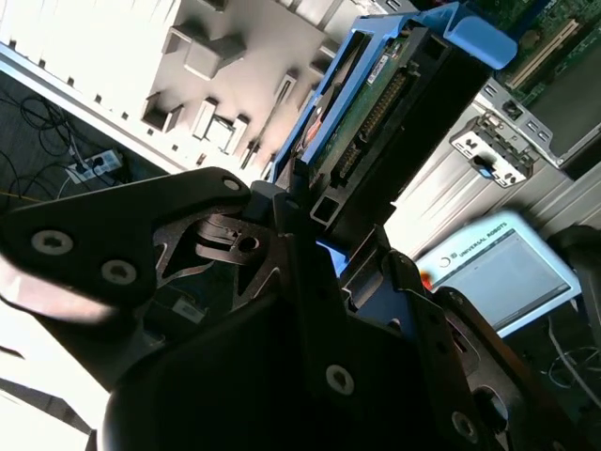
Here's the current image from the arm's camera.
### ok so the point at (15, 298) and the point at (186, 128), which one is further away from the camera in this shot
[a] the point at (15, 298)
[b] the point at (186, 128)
b

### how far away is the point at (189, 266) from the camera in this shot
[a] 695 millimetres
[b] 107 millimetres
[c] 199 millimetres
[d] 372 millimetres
b

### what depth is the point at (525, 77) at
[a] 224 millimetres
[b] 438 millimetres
b

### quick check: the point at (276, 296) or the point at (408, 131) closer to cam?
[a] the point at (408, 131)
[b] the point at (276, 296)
b

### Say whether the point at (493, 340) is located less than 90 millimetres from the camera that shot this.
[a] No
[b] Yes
a

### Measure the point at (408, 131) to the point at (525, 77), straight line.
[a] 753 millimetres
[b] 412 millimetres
b

